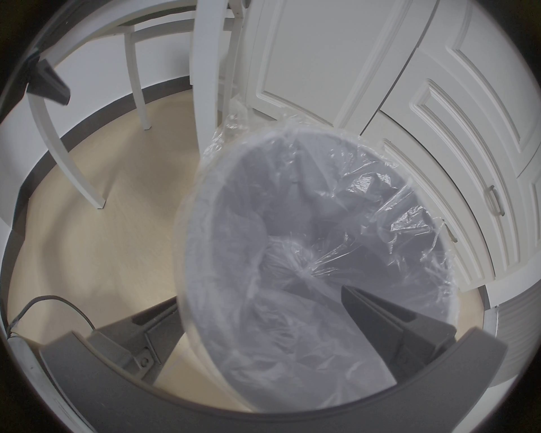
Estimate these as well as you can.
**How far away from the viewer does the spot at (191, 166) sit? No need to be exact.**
37 centimetres

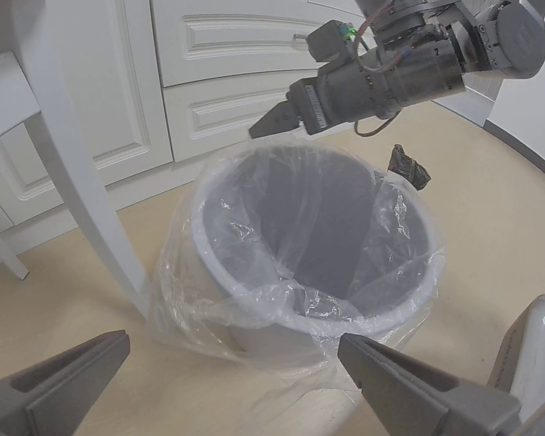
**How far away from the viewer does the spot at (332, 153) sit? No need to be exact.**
28 centimetres

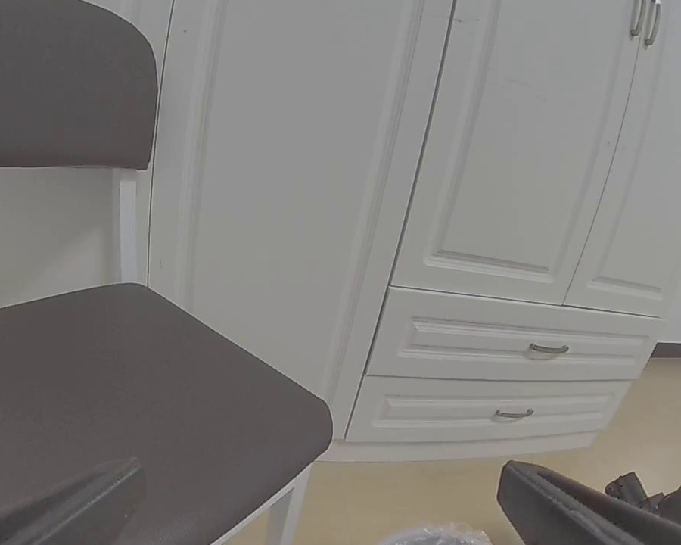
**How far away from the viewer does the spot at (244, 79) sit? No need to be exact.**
51 centimetres

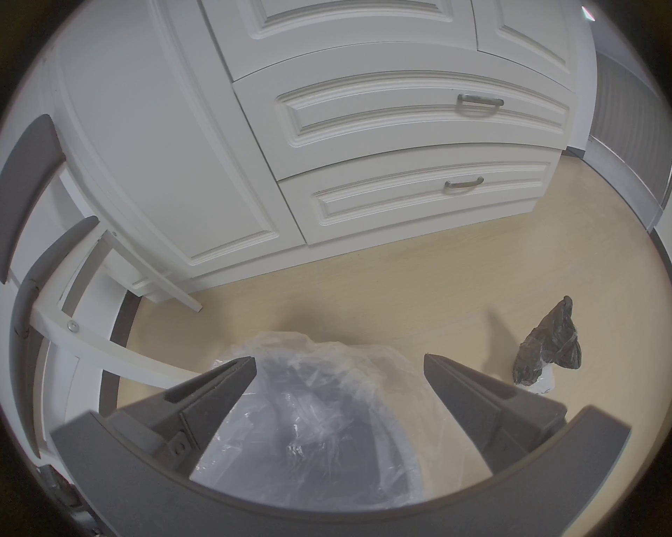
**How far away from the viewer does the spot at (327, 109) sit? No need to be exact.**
22 centimetres

